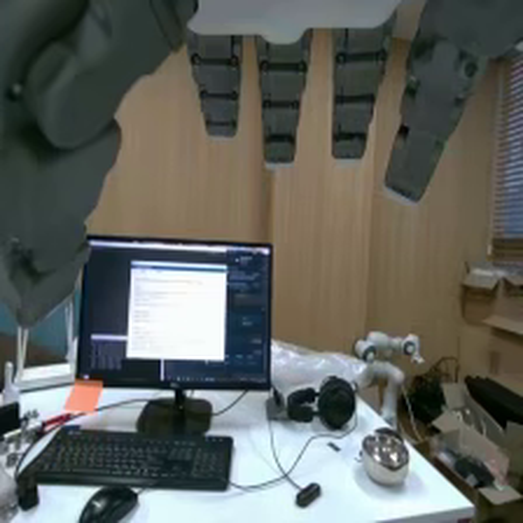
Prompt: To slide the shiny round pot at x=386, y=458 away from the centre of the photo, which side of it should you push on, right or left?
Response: left

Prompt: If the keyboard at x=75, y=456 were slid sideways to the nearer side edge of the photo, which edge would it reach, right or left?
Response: left

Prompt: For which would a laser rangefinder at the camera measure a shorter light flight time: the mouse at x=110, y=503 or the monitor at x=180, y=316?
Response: the mouse

